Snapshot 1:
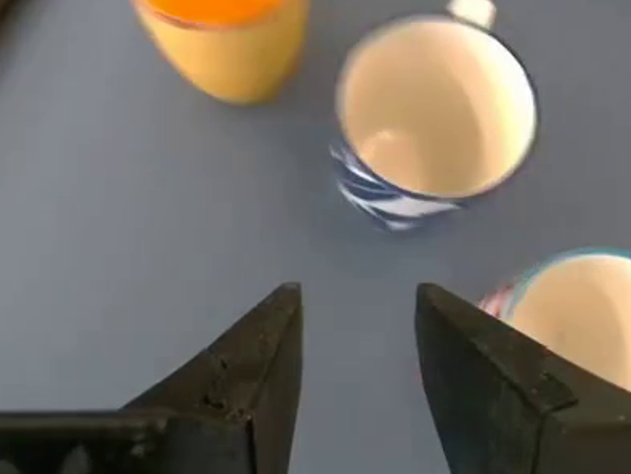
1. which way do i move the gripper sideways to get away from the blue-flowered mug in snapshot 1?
left
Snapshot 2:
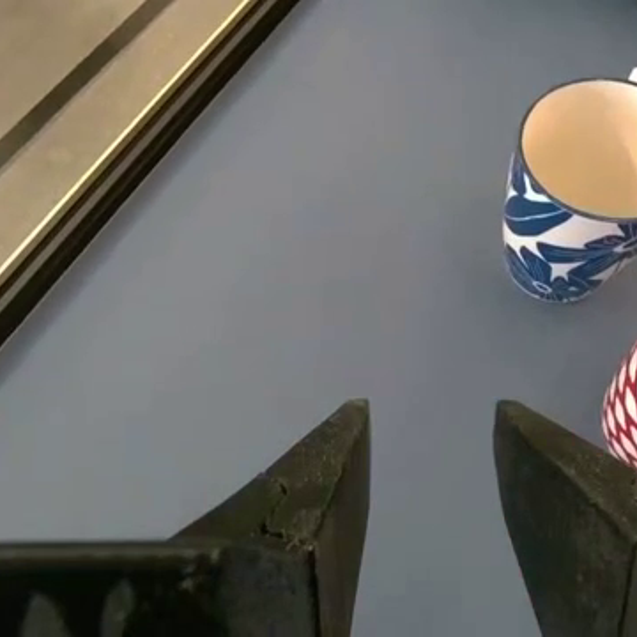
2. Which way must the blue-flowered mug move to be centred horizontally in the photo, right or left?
left
